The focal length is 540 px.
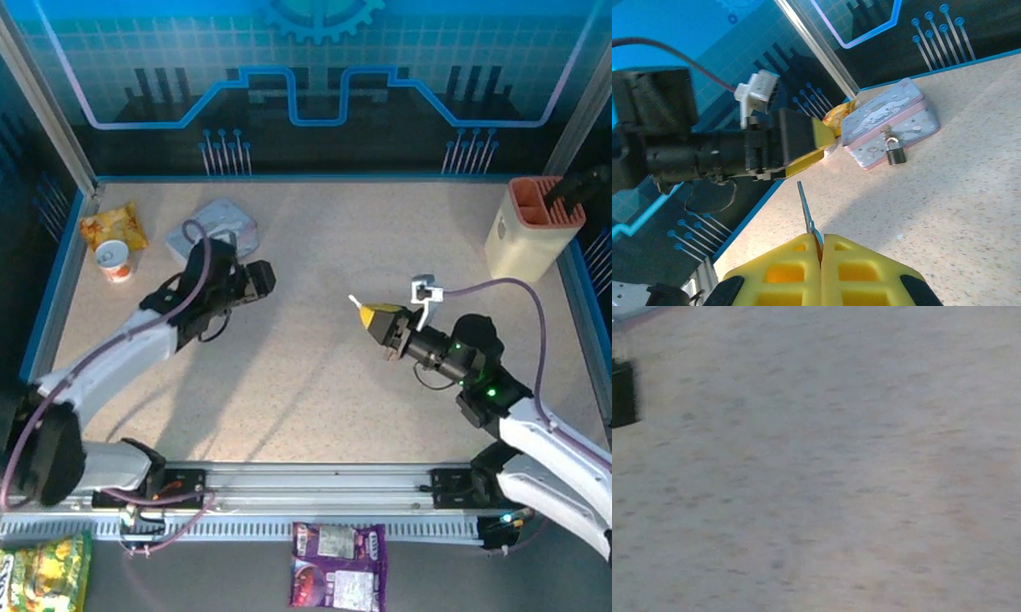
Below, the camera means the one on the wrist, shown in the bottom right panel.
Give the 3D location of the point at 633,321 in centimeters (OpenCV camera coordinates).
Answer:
(-8.7, -6.5, 26.8)

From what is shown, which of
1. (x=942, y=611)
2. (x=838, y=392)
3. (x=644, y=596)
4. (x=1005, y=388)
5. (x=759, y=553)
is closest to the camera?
(x=644, y=596)

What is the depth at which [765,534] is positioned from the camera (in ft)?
0.855

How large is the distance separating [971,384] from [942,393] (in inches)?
1.02

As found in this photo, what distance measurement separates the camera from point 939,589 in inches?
11.25

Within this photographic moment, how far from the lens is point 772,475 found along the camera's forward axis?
27.2 centimetres

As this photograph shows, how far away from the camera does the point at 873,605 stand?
10.56 inches

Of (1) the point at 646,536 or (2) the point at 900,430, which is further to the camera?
(2) the point at 900,430

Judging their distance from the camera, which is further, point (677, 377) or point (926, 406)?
point (926, 406)

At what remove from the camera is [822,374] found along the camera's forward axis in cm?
30.3

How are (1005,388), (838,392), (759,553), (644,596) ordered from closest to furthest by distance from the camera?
(644,596) → (759,553) → (838,392) → (1005,388)

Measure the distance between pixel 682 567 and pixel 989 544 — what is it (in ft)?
0.569

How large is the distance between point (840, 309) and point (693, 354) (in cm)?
9.5

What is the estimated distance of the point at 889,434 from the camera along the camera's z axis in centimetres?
30.7

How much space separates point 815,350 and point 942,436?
0.298 feet

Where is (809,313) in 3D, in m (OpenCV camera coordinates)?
(-0.003, -0.083, 0.314)

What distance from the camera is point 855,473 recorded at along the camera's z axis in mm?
290

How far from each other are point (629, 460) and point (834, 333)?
13.7cm

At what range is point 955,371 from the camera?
0.342 meters

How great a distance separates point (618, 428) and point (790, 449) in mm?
82

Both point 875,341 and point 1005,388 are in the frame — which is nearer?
point 875,341

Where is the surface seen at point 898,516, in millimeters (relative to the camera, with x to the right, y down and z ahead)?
(45, 31, 291)

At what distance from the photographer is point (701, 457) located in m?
0.262
